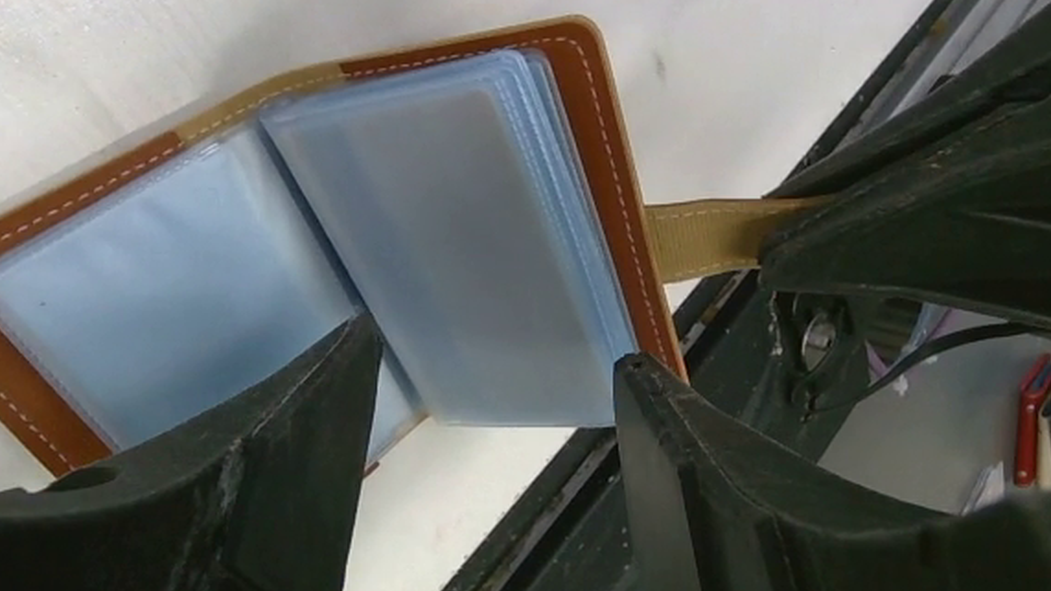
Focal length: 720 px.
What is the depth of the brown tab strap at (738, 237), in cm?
15.9
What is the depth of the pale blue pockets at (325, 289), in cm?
14.0
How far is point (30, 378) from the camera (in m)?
0.142
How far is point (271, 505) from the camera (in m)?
0.087
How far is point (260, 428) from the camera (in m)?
0.096
